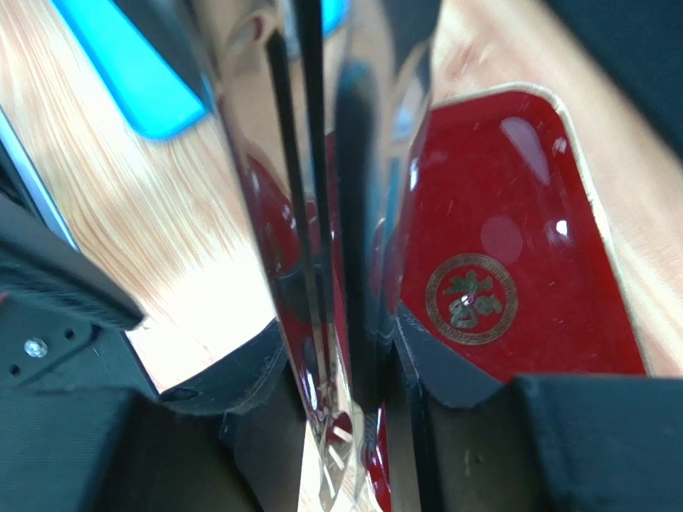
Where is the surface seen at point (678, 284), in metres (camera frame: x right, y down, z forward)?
(0.205, 0.017, 0.275)

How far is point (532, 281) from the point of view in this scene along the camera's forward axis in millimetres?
279

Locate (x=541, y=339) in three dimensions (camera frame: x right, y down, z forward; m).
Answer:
(0.121, 0.050, 0.274)

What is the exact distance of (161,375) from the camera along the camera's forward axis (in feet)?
0.95

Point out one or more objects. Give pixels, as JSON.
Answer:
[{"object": "thin glossy sheet", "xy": [323, 213]}]

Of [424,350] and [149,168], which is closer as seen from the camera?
[424,350]

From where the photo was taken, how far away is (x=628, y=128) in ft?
0.95

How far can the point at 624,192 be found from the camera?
285 millimetres

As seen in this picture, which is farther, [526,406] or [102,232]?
[102,232]

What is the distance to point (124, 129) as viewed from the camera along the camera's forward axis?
12.45 inches

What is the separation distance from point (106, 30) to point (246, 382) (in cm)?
33.6

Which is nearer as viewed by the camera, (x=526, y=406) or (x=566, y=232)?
(x=526, y=406)

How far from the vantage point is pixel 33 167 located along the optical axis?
0.32 meters

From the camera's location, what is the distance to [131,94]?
31.6 cm

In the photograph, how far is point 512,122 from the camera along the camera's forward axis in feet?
0.97

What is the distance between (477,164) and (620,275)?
0.11m

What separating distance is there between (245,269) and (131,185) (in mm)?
99

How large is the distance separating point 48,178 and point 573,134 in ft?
1.16
